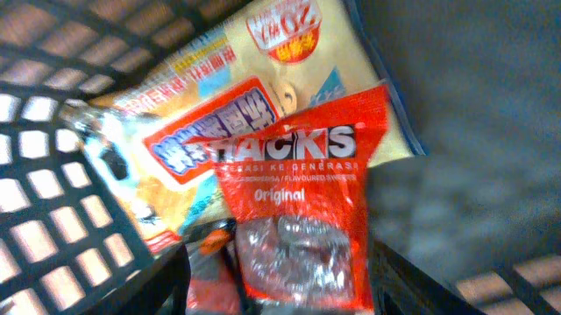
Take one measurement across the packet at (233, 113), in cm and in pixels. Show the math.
Physical span ≈ 15.9 cm
Edges: (138, 173), (357, 37)
Apparent span = √((357 - 138)² + (173 - 37)²) = 258 px
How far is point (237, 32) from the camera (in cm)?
15.5
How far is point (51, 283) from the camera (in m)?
0.176
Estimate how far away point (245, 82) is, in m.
0.163
